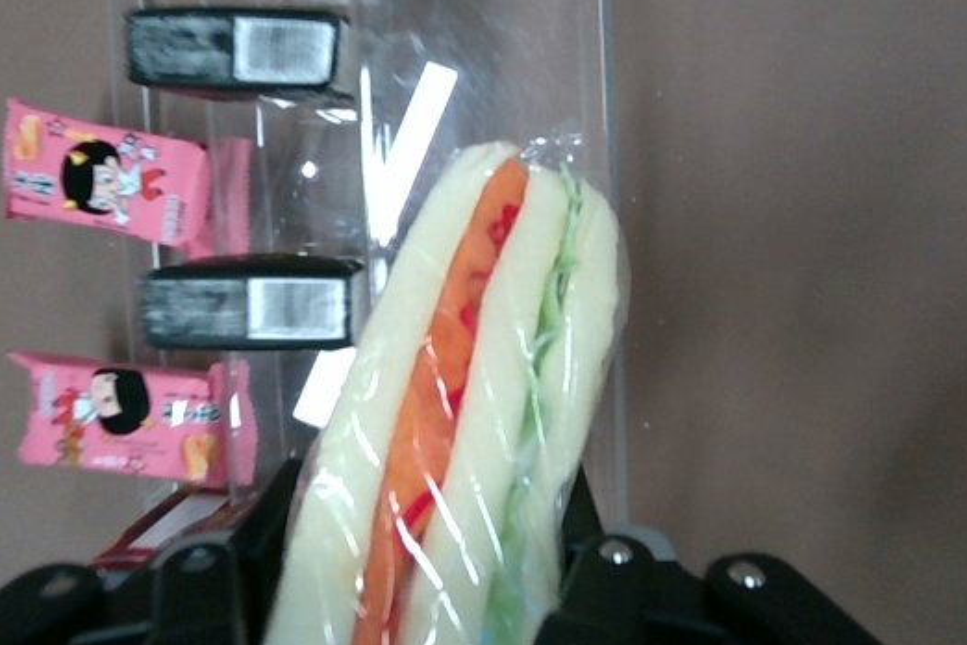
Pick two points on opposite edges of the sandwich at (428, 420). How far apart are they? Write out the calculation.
Real size ≈ 4.8 cm
Endpoints: (340, 400), (578, 456)
Size in the image = sqrt((578 - 340)^2 + (456 - 400)^2) = 244 px
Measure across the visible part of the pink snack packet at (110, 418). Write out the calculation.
Real size ≈ 10.7 cm
Endpoints: (27, 415), (255, 425)
Size in the image = sqrt((255 - 27)^2 + (425 - 415)^2) = 228 px
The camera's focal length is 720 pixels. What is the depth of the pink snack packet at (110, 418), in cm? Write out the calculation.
Depth = focal length * real size / size in the image = 720 * 10.7 / 228 = 33.8 cm
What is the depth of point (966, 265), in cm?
34.1
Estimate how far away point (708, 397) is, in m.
0.360
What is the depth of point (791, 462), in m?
0.357
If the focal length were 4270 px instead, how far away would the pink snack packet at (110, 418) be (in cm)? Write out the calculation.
Depth = focal length * real size / size in the image = 4270 * 10.7 / 228 = 200.4 cm
